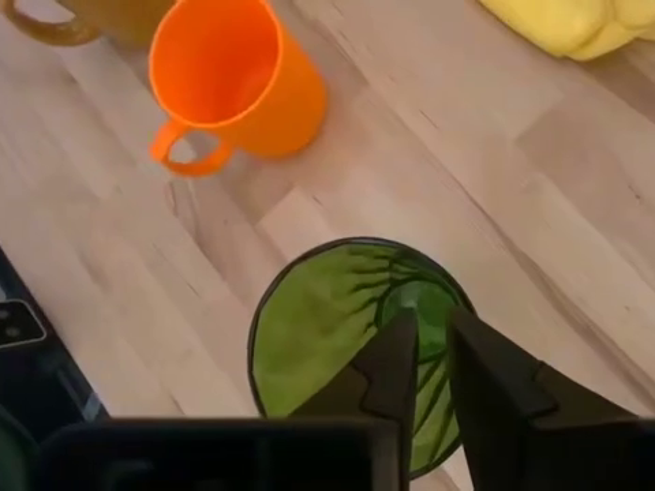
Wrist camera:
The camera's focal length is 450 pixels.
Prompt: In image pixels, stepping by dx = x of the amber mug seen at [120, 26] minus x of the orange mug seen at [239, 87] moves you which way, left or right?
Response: left

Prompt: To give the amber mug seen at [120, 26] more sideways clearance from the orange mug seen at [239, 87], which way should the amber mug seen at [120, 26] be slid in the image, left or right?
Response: left

